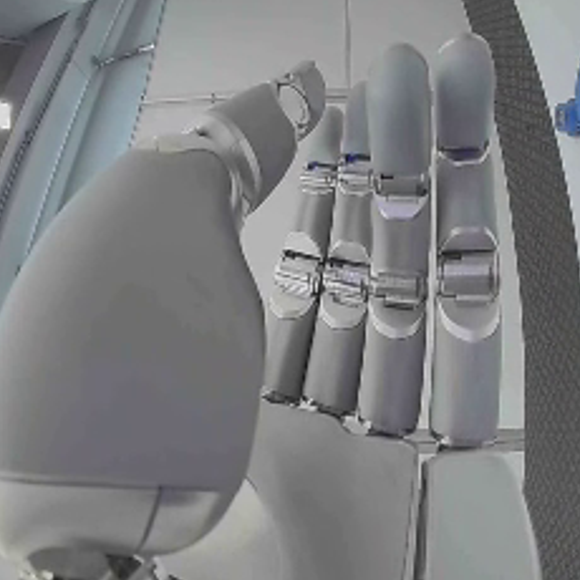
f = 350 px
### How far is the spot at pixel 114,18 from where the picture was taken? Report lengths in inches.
It's 63.4 inches away.

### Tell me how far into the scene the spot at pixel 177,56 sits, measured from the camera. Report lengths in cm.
It's roughly 124.5 centimetres from the lens.

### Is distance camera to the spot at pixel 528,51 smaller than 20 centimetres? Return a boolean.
false

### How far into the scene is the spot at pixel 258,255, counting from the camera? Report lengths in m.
I'd say 1.013 metres.

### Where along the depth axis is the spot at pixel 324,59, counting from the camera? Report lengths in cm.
Roughly 112.5 centimetres.

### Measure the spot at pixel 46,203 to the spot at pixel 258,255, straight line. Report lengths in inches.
It comes to 48.2 inches.

